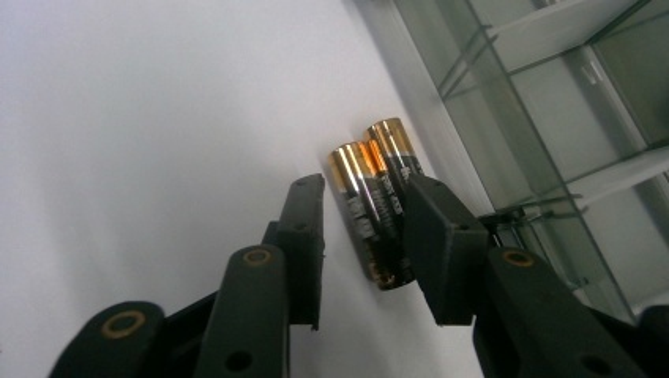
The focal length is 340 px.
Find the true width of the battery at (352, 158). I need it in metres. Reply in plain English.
The estimated width of the battery at (352, 158) is 0.011 metres.
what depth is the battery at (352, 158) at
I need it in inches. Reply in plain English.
The distance between the lens and the battery at (352, 158) is 4.5 inches.
